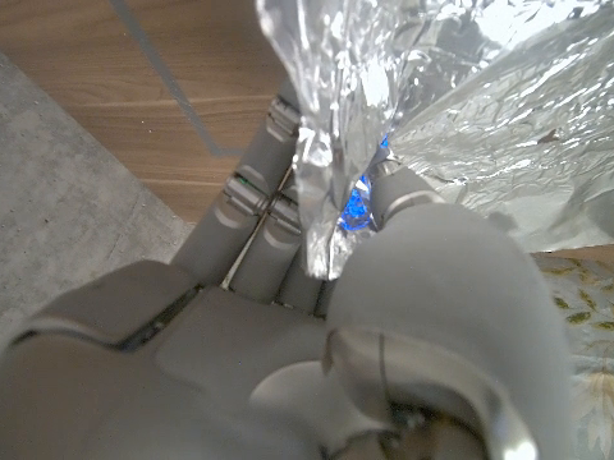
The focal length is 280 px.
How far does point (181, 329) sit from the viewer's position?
2.42 inches

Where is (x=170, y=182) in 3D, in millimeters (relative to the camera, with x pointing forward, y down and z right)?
(582, -89, -277)

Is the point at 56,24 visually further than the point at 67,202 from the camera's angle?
No

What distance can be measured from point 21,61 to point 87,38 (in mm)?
142

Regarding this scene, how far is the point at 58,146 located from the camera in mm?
464

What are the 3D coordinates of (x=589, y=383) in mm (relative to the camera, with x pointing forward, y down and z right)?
(396, 204, 402)

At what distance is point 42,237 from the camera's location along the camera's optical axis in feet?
1.491

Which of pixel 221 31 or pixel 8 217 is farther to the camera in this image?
pixel 8 217

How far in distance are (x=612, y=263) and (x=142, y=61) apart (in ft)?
2.553

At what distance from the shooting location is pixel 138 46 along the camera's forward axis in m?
0.336

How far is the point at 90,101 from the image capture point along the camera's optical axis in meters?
0.430

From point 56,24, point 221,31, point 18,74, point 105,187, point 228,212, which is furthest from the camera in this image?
point 105,187

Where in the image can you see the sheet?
(335,142)

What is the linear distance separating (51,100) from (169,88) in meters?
0.227

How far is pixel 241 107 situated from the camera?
0.380m

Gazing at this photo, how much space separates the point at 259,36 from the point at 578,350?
0.592 metres

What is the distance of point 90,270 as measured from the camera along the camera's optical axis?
20.84 inches

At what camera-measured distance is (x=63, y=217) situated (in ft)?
1.578
